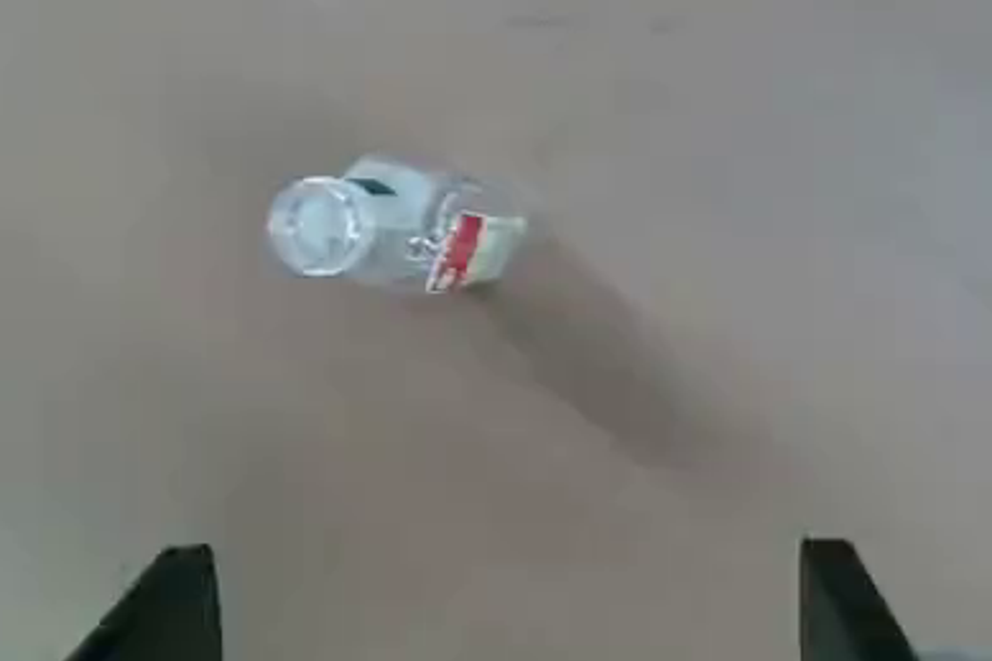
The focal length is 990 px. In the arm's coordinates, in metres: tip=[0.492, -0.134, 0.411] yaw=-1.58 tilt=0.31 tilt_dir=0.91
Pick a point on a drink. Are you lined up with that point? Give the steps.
Drink: at (396, 223)
Spot straight below the gripper: (740, 348)
Gap right in the image ≈ -0.136 m
Gap up in the image ≈ 0.065 m
Image right, in the arm's axes = (cos(yaw), sin(yaw)) = (cos(-1.58), sin(-1.58)) = (-0.009, -1.000)
Image up, in the arm's axes = (-sin(yaw), cos(yaw)) = (1.000, -0.009)
Move = gap right × image right + gap up × image up = -0.136 × (-0.009, -1.000) + 0.065 × (1.000, -0.009) = (0.066, 0.135) m
New position = tip + move = (0.492, -0.134) + (0.066, 0.135) = (0.558, 0.001) m
Distance to move = √(0.066² + 0.135²) = 0.150 m
Lined up (within 0.02 m)? 0.150 ≥ 0.02, so no
